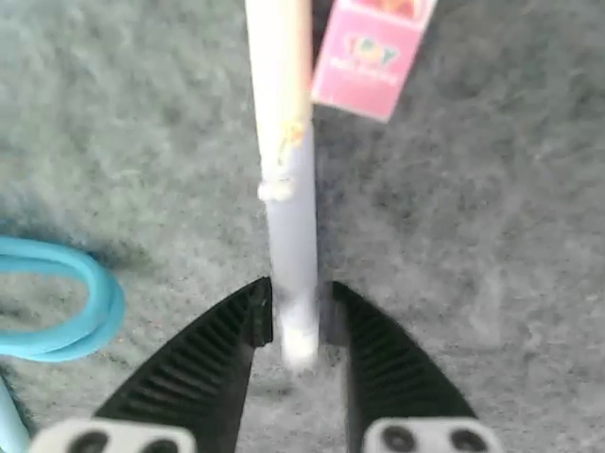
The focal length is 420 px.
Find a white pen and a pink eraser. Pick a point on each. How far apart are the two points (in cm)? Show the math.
White pen: pixel (283, 141), depth ≈ 9.6 cm
Pink eraser: pixel (374, 41), depth ≈ 7.8 cm
Gap in the image plane ≈ 2.3 cm
Depth gap = 9.6 − 7.8 = 1.8 cm
Distance = √(gap in the image plane² + depth gap²) = √(2.3² + 1.8²) = 2.9 cm
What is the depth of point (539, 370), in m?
0.14
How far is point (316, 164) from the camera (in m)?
0.11
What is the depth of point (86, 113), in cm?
10.6
